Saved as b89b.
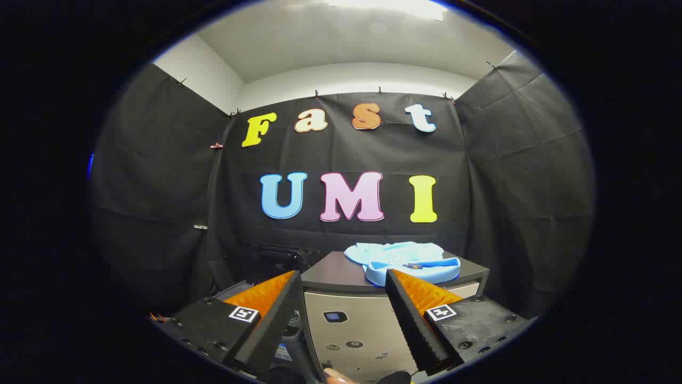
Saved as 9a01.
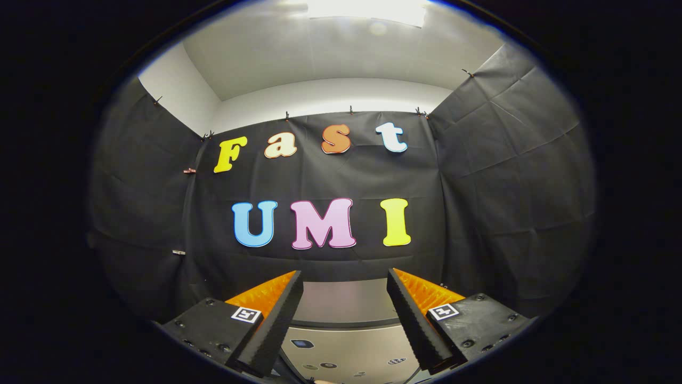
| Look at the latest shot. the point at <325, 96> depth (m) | 1.70 |
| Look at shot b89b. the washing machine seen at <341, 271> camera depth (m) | 0.35 |
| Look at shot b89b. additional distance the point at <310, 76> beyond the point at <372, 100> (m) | 0.49 |
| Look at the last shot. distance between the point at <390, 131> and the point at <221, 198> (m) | 1.30 |
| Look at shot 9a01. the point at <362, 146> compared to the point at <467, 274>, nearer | point at <467, 274> |
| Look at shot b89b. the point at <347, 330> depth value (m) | 0.25 |
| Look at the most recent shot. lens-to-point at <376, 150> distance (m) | 1.08 |
